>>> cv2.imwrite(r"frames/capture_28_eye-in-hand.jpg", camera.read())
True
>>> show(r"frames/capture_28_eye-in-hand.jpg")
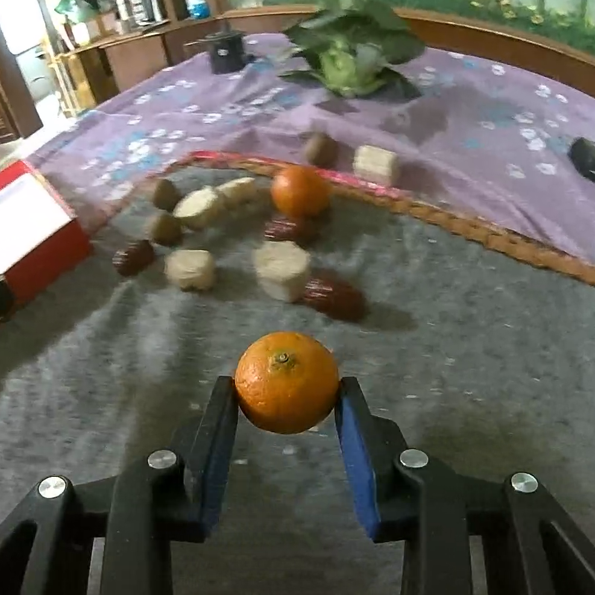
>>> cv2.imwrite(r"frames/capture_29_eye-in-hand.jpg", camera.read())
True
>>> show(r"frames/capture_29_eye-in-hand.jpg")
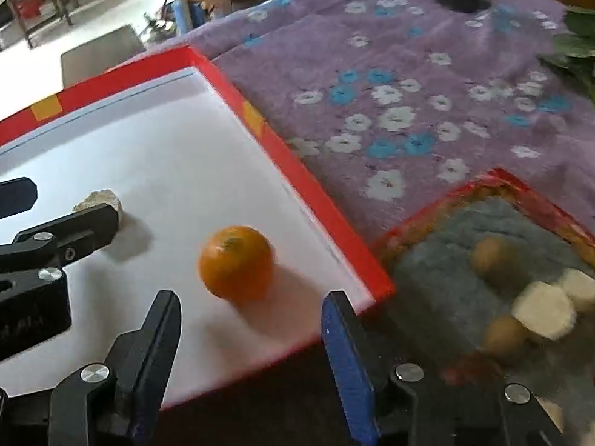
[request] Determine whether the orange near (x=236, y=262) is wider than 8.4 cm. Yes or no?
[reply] No
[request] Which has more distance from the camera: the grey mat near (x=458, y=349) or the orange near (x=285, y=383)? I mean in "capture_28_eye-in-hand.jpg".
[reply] grey mat
